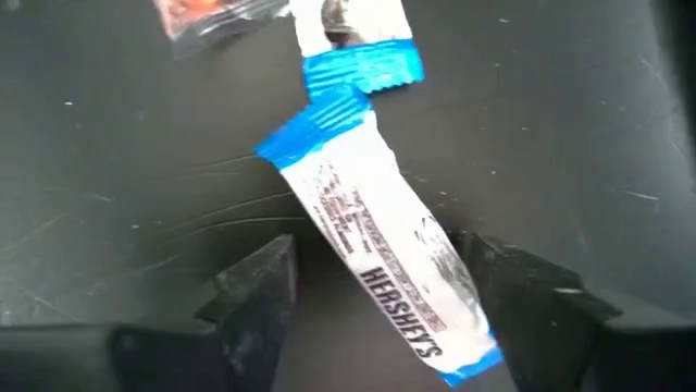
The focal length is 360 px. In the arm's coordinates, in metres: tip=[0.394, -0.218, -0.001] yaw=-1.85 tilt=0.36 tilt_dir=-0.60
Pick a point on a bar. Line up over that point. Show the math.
Bar: at (380, 267)
Spot straight below the gripper: (380, 254)
Gap right in the picture ≈ -0.003 m
Gap up in the picture ≈ -0.002 m
Picture right, in the arm's axes = (cos(yaw), sin(yaw)) = (cos(-1.85), sin(-1.85)) = (-0.276, -0.961)
Picture up, in the arm's axes = (-sin(yaw), cos(yaw)) = (0.961, -0.276)
Move = gap right × picture right + gap up × picture up = -0.003 × (-0.276, -0.961) + (-0.002) × (0.961, -0.276) = (-0.001, 0.003) m
Goal = tip + move = (0.394, -0.218) + (-0.001, 0.003) = (0.393, -0.215) m
Distance to move = √((-0.001)² + 0.003²) = 0.003 m
Lined up already (within 0.02 m)? 0.003 < 0.02, so yes
